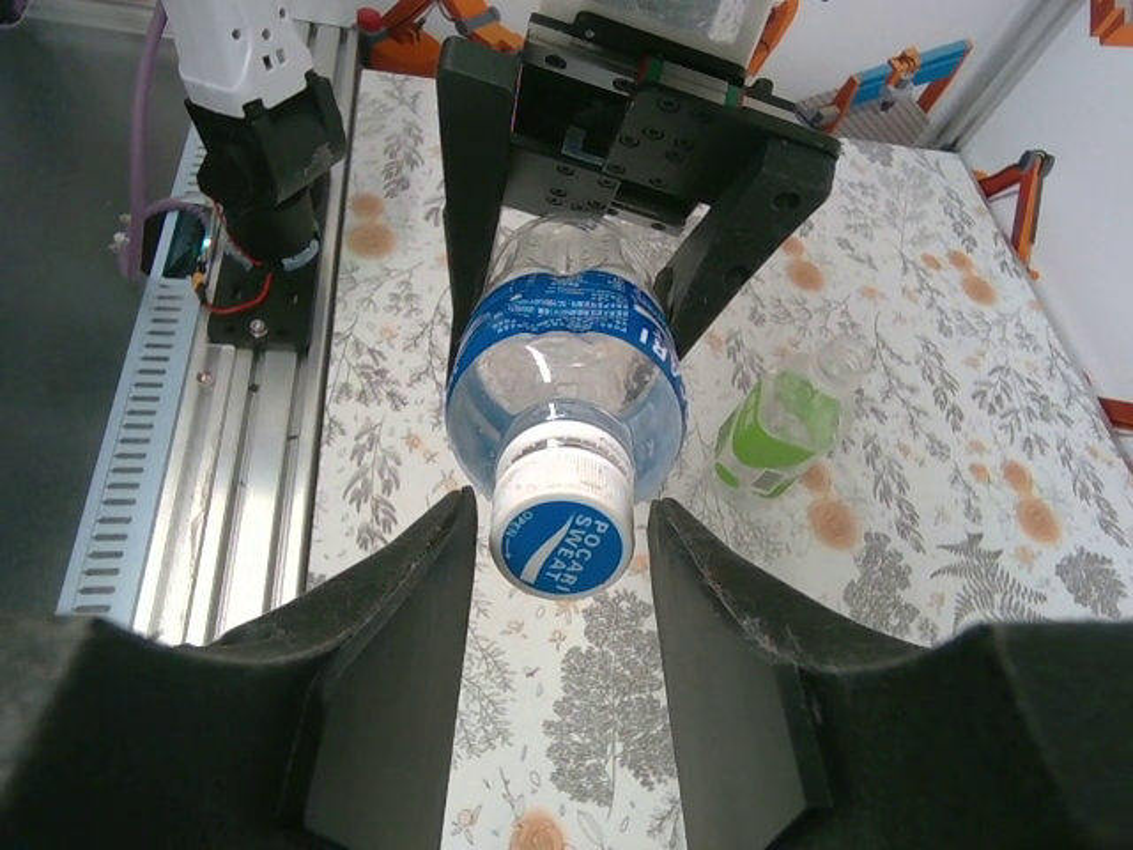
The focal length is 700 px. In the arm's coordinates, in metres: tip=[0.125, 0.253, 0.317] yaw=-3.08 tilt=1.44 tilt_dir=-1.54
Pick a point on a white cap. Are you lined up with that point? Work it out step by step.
White cap: at (560, 535)
Where the gripper would land if lowered straight down: (561, 511)
Offset right in the picture: about -0.002 m
Offset up in the picture: about -0.009 m
Picture right, in the arm's axes = (cos(yaw), sin(yaw)) = (cos(-3.08), sin(-3.08)) = (-0.998, -0.062)
Picture up, in the arm's axes = (-sin(yaw), cos(yaw)) = (0.062, -0.998)
Move = offset right * picture right + offset up * picture up = -0.002 * (-0.998, -0.062) + (-0.009) * (0.062, -0.998) = (0.001, 0.009) m
Target = tip + move = (0.125, 0.253) + (0.001, 0.009) = (0.126, 0.262) m
Distance to move = sqrt(0.001^2 + 0.009^2) = 0.009 m
Lined up (within 0.02 m)? 0.009 < 0.02, so yes
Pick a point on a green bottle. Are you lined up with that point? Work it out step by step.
Green bottle: at (797, 415)
Where the gripper would land if lowered straight down: (561, 511)
Offset right in the picture: about 0.190 m
Offset up in the picture: about 0.175 m
Picture right, in the arm's axes = (cos(yaw), sin(yaw)) = (cos(-3.08), sin(-3.08)) = (-0.998, -0.062)
Picture up, in the arm's axes = (-sin(yaw), cos(yaw)) = (0.062, -0.998)
Move = offset right * picture right + offset up * picture up = 0.190 * (-0.998, -0.062) + 0.175 * (0.062, -0.998) = (-0.179, -0.186) m
Target = tip + move = (0.125, 0.253) + (-0.179, -0.186) = (-0.054, 0.067) m
Distance to move = sqrt((-0.179)^2 + (-0.186)^2) = 0.258 m
Lined up (within 0.02 m)? 0.258 >= 0.02, so no
